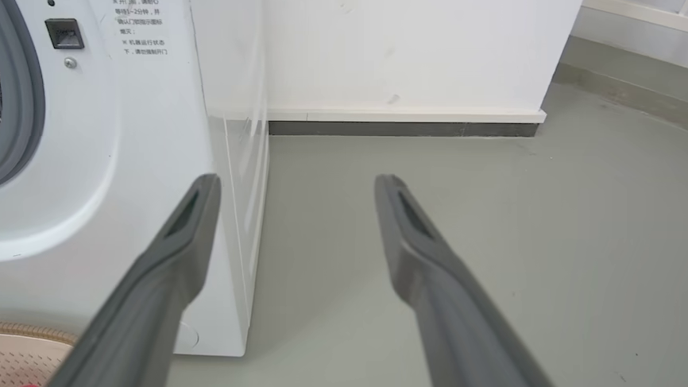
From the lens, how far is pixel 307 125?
997 millimetres

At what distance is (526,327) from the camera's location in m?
0.657

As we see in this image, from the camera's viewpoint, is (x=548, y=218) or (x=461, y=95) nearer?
(x=548, y=218)

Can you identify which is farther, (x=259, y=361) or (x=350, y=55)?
(x=350, y=55)

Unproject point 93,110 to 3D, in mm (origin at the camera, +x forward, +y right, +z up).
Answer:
(294, -206, 68)

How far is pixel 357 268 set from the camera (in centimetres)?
72.2

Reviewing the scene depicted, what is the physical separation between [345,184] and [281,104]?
266mm

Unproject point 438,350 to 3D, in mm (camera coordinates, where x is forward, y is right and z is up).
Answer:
(79, 17, -30)

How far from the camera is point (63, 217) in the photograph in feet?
1.217

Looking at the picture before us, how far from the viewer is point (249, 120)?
20.98 inches

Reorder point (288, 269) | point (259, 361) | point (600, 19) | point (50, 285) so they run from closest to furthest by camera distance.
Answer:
point (50, 285) < point (259, 361) < point (288, 269) < point (600, 19)

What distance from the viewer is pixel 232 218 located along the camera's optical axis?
0.415 metres

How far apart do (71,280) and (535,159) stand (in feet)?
3.214

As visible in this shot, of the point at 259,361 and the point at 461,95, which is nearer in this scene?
the point at 259,361

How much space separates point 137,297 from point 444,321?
58mm

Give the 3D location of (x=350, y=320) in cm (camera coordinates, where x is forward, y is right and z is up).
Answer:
(64.6, 0.8, -20.0)

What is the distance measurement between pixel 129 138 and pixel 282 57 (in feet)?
2.107

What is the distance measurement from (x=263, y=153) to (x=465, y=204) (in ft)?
1.428

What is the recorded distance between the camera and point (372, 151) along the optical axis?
983 millimetres

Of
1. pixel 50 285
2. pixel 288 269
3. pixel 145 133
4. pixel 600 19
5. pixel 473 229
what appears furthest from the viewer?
pixel 600 19

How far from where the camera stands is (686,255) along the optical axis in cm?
80.7

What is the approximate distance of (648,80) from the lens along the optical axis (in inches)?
49.16

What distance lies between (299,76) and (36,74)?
0.678 m
